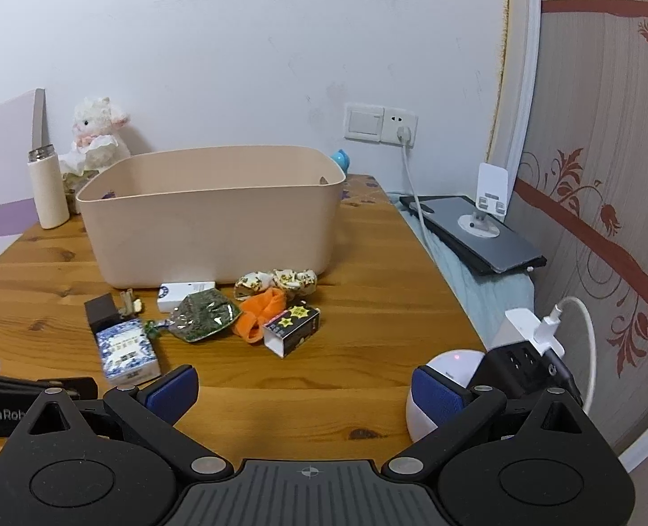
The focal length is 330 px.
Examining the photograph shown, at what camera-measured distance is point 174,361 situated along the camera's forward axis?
25.9 cm

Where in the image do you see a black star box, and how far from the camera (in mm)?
(293, 329), 279 mm

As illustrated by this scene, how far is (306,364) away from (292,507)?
23.7 centimetres

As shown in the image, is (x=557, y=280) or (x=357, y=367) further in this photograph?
(x=557, y=280)

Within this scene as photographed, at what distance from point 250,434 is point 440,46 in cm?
83.8

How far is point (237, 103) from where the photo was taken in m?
0.68

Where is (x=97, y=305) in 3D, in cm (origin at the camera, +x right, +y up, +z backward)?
(-21.5, -3.6, -26.5)

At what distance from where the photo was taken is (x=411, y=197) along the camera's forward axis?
78.3 cm

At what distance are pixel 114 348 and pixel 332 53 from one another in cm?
70.2

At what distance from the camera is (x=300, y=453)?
0.663ft

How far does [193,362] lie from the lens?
0.862 feet

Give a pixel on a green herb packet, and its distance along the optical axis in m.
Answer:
(204, 316), 0.279 m

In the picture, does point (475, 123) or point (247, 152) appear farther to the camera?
point (475, 123)

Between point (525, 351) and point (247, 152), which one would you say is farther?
point (247, 152)

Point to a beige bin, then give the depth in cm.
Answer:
(218,226), 30.9 cm

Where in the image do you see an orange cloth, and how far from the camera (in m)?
[260,312], 0.299 m

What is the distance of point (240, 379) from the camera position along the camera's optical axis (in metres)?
0.25

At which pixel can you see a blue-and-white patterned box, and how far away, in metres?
(127, 350), 0.234 metres

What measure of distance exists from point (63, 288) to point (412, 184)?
30.53 inches

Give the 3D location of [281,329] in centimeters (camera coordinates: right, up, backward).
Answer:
(-3.6, -5.6, -27.6)

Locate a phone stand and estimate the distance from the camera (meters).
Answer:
(477, 231), 0.654 meters

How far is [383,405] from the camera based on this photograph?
0.24 m

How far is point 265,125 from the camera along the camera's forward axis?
71.4cm
